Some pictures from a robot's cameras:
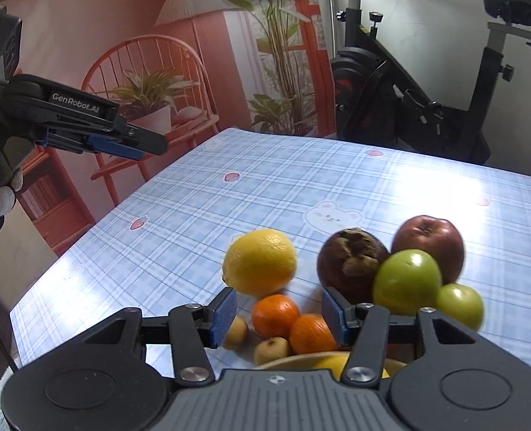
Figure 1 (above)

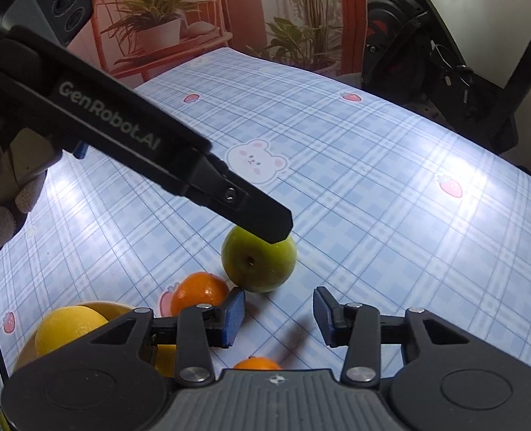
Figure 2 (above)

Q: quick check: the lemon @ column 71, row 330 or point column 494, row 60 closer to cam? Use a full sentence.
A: In the comparison between the lemon @ column 71, row 330 and point column 494, row 60, the closer to the camera is the lemon @ column 71, row 330.
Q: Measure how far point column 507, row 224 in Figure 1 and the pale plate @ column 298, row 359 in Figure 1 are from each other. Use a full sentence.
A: Point column 507, row 224 in Figure 1 and the pale plate @ column 298, row 359 in Figure 1 are 0.260 m apart.
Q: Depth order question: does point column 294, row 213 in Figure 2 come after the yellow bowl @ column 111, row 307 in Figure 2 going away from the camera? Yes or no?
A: Yes.
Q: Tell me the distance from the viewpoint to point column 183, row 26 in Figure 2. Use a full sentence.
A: Seen from the camera, point column 183, row 26 in Figure 2 lies at a depth of 0.673 m.
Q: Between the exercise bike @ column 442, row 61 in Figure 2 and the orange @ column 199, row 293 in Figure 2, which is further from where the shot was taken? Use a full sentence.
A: Between the orange @ column 199, row 293 in Figure 2 and the exercise bike @ column 442, row 61 in Figure 2, the one lying at greater depth is the exercise bike.
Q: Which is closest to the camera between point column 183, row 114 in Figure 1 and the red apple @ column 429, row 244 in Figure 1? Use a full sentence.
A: Of the two, point column 183, row 114 in Figure 1 and the red apple @ column 429, row 244 in Figure 1, the one nearest the camera is the red apple @ column 429, row 244 in Figure 1.
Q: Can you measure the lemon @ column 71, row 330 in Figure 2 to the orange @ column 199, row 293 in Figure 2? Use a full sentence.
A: distance from the lemon @ column 71, row 330 in Figure 2 to the orange @ column 199, row 293 in Figure 2 is roughly 0.079 m
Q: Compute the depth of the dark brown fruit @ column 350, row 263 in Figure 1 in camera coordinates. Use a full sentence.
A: From where the picture was taken, the dark brown fruit @ column 350, row 263 in Figure 1 is about 0.181 m away.
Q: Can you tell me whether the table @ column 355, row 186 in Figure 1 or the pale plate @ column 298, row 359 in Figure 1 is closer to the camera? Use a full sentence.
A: Weighing the table @ column 355, row 186 in Figure 1 against the pale plate @ column 298, row 359 in Figure 1 for camera distance, the nearer is the pale plate.
